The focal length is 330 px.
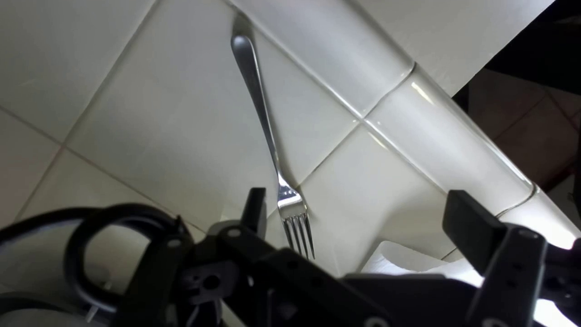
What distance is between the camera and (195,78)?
8.92 inches

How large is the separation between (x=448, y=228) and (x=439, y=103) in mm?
117

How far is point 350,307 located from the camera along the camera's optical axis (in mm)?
73

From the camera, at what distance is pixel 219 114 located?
238 millimetres

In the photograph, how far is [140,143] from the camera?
0.24 metres

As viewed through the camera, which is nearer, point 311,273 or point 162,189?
point 311,273

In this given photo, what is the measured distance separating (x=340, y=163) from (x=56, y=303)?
0.23 meters

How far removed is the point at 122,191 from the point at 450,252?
0.28 metres

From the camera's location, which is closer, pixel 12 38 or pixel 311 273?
pixel 311 273

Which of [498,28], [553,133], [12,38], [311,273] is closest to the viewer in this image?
[311,273]

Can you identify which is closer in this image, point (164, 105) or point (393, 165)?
point (164, 105)

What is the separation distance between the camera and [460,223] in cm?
14.5

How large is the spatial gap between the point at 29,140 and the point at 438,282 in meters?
0.28

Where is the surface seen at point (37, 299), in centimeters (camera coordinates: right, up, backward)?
(-18.1, -9.5, -23.6)

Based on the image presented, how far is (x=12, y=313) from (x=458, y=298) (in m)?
0.28

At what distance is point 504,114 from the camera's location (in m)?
1.22

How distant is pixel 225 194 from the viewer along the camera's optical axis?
0.26 m

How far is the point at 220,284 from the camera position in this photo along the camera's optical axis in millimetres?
115

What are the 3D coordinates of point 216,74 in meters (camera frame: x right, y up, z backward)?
(-0.052, 0.062, -0.226)

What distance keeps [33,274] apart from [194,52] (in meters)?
0.24

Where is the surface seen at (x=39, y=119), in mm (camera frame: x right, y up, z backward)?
(-178, 32, -233)

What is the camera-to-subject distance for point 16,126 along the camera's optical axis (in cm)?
23.5

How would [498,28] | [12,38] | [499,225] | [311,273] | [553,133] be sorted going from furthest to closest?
[553,133]
[498,28]
[12,38]
[499,225]
[311,273]
